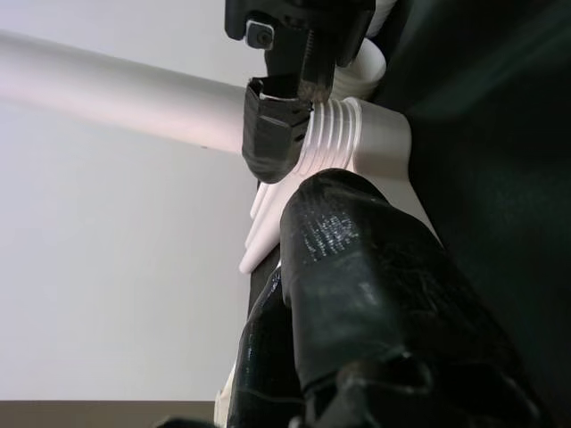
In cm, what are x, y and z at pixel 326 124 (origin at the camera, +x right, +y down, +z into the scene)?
(1.8, -4.2, 17.1)

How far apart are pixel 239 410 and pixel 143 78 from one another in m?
0.17

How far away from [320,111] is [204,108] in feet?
0.19

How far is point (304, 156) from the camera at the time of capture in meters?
0.18

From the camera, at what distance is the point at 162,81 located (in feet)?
0.60

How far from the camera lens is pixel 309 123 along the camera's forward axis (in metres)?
0.17

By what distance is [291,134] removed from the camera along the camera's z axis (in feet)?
0.52

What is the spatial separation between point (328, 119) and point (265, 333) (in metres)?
0.12

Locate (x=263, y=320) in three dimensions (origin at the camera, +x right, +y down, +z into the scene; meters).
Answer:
(-0.005, 0.023, 0.078)

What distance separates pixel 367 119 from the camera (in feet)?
0.59

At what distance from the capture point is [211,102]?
17.9cm

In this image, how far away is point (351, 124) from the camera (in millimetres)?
175

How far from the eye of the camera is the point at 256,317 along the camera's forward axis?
0.265ft

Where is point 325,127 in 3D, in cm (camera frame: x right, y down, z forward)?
(1.7, -4.0, 17.1)

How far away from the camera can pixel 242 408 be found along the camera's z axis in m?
0.07

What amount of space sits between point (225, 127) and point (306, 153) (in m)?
0.04
